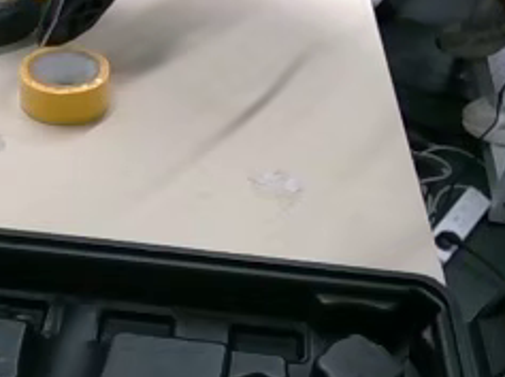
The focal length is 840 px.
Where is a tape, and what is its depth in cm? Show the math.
Pixel: (67, 82)
Opposite edges: (22, 86), (109, 86)
Span in pixels = 109 - 22 = 87 px
Actual span ≈ 4.2 cm
Distance = focal length * actual span / span in pixels = 840 * 4.2 / 87 = 40.6 cm
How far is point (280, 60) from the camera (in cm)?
46.8
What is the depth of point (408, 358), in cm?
29.3
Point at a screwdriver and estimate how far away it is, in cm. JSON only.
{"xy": [5, 20], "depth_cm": 44.7}
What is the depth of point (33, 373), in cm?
27.9
